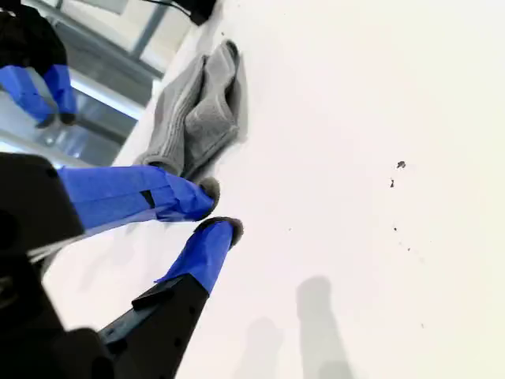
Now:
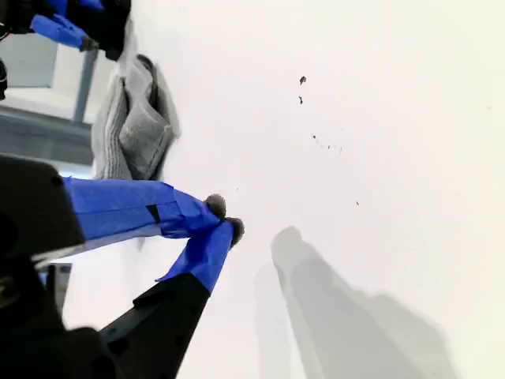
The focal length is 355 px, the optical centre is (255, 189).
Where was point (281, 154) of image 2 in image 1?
[350, 223]
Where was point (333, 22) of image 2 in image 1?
[455, 126]
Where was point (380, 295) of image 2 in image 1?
out of view
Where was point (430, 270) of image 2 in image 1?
out of view
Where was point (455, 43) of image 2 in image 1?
out of view
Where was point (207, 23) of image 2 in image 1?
[311, 44]
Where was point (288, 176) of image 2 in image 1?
[351, 249]
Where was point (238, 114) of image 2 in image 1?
[316, 157]
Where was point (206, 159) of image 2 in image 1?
[265, 180]
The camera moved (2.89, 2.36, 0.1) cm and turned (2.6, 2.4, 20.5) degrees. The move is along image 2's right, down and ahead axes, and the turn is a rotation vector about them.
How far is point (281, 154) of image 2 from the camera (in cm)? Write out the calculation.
In image 1: (350, 223)
Lens distortion: small
Without the rotation = (350, 223) rotated by (-2.6, -2.4, -20.5) degrees = (343, 206)
Disparity in x = 343 - 281 = 62 px
Pixels from centre = 343 - 255 = 88 px
Depth = (focal length * move right - pixels from centre * move ahead) / disparity = (355 * 2.89 - 88 * 0.1) / 62 = (1025.95 - 8.8) / 62 = 1017.15 / 62 = 16.4 cm
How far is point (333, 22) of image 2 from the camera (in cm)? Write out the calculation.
In image 1: (455, 126)
Lens distortion: small
Without the rotation = (455, 126) rotated by (-2.6, -2.4, -20.5) degrees = (404, 82)
Disparity in x = 404 - 333 = 71 px
Pixels from centre = 404 - 255 = 149 px
Depth = (focal length * move right - pixels from centre * move ahead) / disparity = (355 * 2.89 - 149 * 0.1) / 71 = (1025.95 - 14.9) / 71 = 1011.05 / 71 = 14.2 cm
